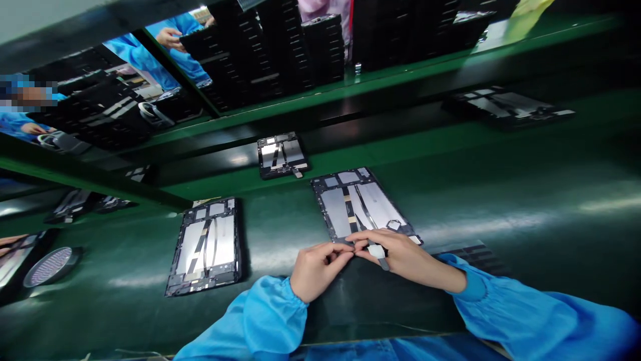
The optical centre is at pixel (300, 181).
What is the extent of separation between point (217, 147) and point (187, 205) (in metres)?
0.44

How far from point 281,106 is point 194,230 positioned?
31.88 inches

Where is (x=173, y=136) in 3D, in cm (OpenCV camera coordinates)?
(-73.4, -34.5, 92.4)

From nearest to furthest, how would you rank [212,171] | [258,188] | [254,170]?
[258,188], [254,170], [212,171]

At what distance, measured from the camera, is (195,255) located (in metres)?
0.36

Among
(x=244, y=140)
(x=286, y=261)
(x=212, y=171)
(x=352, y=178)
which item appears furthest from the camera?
(x=244, y=140)

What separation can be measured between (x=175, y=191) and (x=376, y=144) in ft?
2.29

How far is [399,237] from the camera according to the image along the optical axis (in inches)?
9.48

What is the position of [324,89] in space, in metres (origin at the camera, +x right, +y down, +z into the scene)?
(0.124, -0.620, 0.812)

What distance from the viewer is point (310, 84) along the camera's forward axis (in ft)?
2.65

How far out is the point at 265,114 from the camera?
0.83m

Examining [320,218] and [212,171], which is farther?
[212,171]

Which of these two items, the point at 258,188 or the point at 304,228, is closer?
the point at 304,228

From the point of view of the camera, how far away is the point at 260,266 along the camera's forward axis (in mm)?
333

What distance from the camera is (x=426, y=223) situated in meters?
0.32

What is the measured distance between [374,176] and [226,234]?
397 millimetres

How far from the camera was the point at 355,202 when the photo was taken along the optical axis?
0.35 m

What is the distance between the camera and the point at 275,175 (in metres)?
0.48

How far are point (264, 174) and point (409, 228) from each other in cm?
38.5

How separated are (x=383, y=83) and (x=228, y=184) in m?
0.89

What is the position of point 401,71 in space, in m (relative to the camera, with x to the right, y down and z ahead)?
(0.488, -0.698, 0.763)

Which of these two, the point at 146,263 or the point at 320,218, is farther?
the point at 146,263

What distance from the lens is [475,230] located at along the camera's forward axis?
297 millimetres
